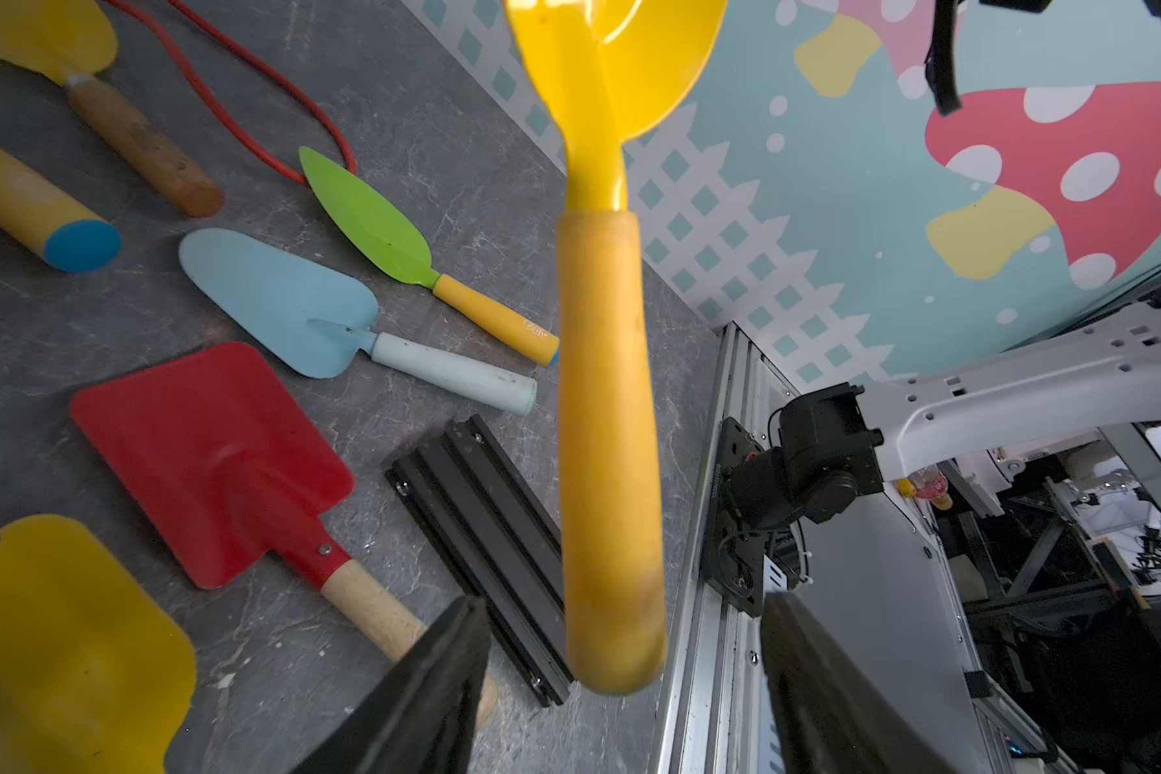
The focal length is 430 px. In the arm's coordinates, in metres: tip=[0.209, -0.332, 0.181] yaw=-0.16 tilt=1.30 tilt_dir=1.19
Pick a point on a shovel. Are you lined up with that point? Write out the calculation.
Shovel: pixel (230, 470)
Spot straight below the gripper: (618, 620)
Offset right in the image ≈ -0.097 m
Offset up in the image ≈ 0.076 m
Image right, in the arm's axes = (cos(yaw), sin(yaw)) = (cos(-0.16), sin(-0.16)) = (0.987, -0.159)
Image up, in the arm's axes = (-sin(yaw), cos(yaw)) = (0.159, 0.987)
Move = offset right * image right + offset up * image up = -0.097 * (0.987, -0.159) + 0.076 * (0.159, 0.987) = (-0.084, 0.090) m
Goal = tip + move = (0.209, -0.332) + (-0.084, 0.090) = (0.125, -0.242) m
Length of the move = sqrt((-0.084)^2 + 0.090^2) = 0.123 m
Lined up (within 0.02 m)? 0.123 >= 0.02, so no
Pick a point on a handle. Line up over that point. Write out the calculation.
Handle: pixel (169, 171)
Spot straight below the gripper: (618, 620)
Offset right in the image ≈ -0.188 m
Offset up in the image ≈ 0.200 m
Image right, in the arm's axes = (cos(yaw), sin(yaw)) = (cos(-0.16), sin(-0.16)) = (0.987, -0.159)
Image up, in the arm's axes = (-sin(yaw), cos(yaw)) = (0.159, 0.987)
Move = offset right * image right + offset up * image up = -0.188 * (0.987, -0.159) + 0.200 * (0.159, 0.987) = (-0.154, 0.227) m
Goal = tip + move = (0.209, -0.332) + (-0.154, 0.227) = (0.055, -0.105) m
Length of the move = sqrt((-0.154)^2 + 0.227^2) = 0.274 m
Lined up to begin with (within 0.02 m)? 0.274 >= 0.02, so no
